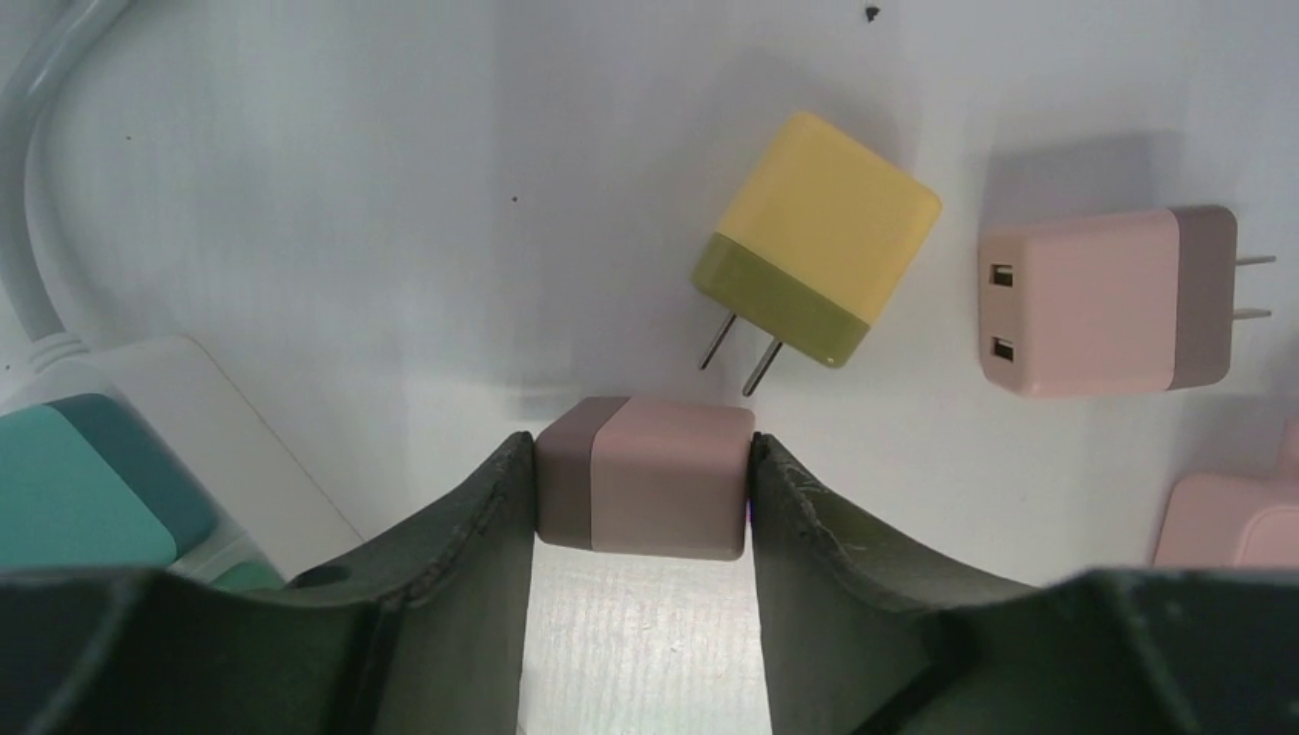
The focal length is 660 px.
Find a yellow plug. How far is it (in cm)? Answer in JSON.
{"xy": [827, 221], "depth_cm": 14.1}
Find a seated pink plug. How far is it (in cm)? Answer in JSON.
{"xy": [1233, 513], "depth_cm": 15.6}
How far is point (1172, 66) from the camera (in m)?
0.158
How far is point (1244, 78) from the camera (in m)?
0.158
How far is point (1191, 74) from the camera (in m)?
0.158
